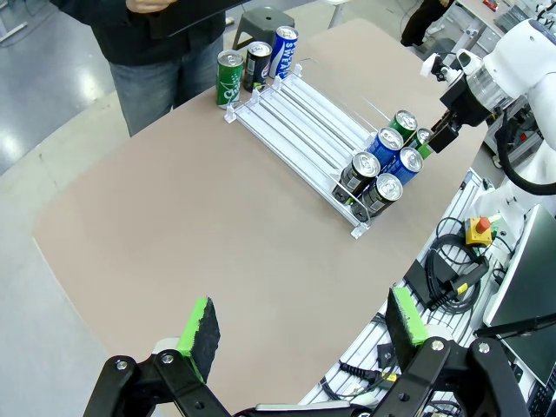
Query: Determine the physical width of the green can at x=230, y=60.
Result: 0.048m.
